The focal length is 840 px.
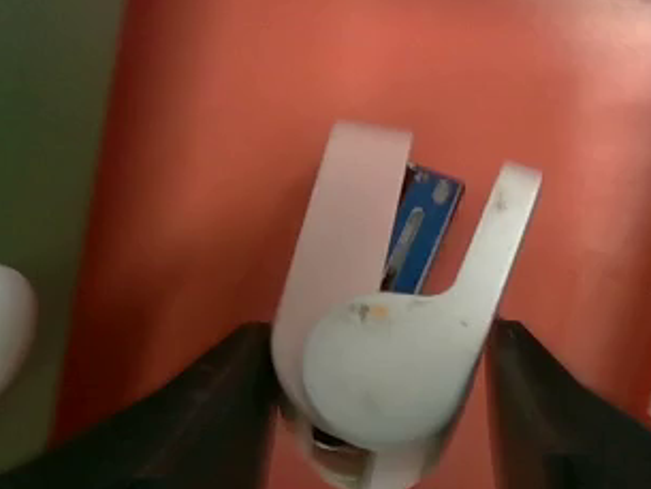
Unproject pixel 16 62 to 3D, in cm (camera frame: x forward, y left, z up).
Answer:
(12.2, 4.3, 2.6)

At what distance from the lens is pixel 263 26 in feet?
0.71

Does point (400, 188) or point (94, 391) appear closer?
point (400, 188)

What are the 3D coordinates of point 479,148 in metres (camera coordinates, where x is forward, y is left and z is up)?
(0.207, -0.039, 0.024)

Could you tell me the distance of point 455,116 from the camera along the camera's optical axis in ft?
0.68

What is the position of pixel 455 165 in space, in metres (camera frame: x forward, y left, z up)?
(0.210, -0.033, 0.020)

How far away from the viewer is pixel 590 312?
0.21m

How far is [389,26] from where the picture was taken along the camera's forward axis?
209 mm

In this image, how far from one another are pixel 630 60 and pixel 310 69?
8.0 centimetres

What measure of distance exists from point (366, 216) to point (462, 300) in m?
0.02

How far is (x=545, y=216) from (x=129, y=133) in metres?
0.11

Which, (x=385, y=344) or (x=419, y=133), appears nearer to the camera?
(x=385, y=344)

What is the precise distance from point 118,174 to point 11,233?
10.1 centimetres

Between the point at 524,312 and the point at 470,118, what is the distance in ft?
0.17

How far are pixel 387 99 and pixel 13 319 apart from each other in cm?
11.5

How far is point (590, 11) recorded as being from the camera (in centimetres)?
19.5

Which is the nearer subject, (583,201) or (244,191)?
(583,201)

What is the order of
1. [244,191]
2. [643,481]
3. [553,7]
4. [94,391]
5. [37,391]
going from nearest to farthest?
[643,481] → [37,391] → [553,7] → [244,191] → [94,391]

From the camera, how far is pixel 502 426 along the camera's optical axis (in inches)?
4.82

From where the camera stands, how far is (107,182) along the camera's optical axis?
234mm

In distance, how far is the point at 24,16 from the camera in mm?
122

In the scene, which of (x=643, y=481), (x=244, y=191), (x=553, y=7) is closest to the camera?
(x=643, y=481)

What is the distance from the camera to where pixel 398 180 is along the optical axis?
0.15 m
